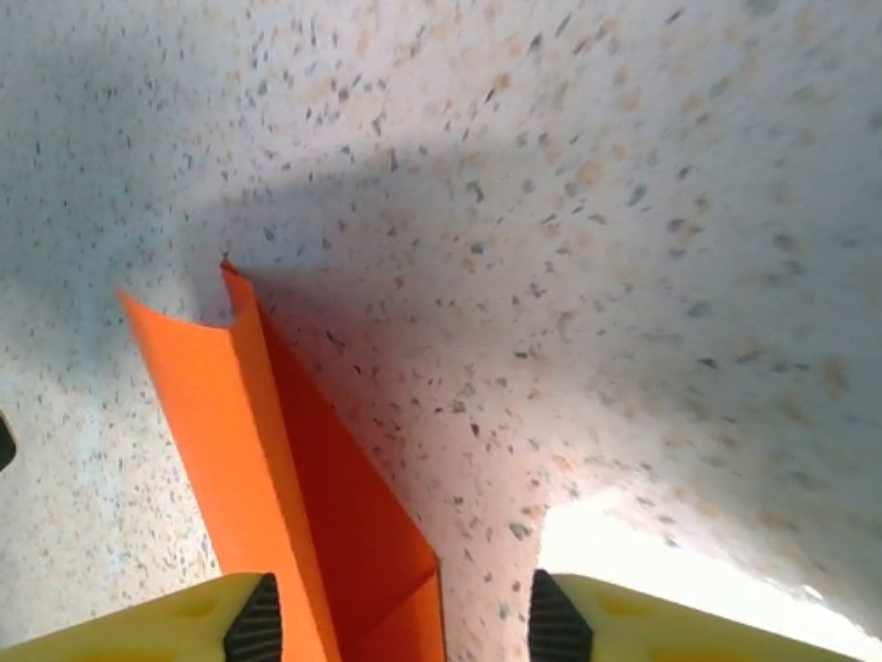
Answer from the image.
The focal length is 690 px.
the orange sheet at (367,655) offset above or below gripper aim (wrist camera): 5.5 centimeters down
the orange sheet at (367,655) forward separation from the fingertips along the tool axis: 3.7 centimeters
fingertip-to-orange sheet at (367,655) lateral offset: 0.8 centimeters left
